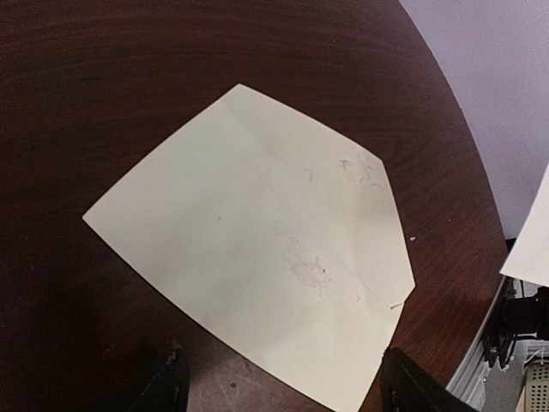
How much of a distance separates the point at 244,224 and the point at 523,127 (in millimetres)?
589

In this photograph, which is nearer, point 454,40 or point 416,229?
point 416,229

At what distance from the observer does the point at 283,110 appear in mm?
206

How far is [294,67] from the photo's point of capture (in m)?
0.226

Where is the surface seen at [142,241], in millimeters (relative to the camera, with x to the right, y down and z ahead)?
(-70, 14, 134)

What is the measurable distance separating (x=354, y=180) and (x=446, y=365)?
235 mm

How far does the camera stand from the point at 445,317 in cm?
27.1

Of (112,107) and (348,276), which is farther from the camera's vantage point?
(348,276)

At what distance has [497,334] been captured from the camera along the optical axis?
336 mm

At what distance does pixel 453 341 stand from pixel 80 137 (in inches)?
15.30

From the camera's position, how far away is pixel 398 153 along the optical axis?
28.1cm

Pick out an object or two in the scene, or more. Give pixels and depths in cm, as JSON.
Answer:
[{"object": "envelope", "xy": [257, 249], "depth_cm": 16.8}]

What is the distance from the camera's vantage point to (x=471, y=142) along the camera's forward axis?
0.457 m

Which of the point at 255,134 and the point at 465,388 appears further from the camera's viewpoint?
the point at 465,388

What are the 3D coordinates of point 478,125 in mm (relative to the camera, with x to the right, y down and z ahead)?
(404, -183, 482)

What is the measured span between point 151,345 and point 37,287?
0.063 metres

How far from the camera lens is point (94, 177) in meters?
0.126

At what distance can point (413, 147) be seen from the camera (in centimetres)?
30.4
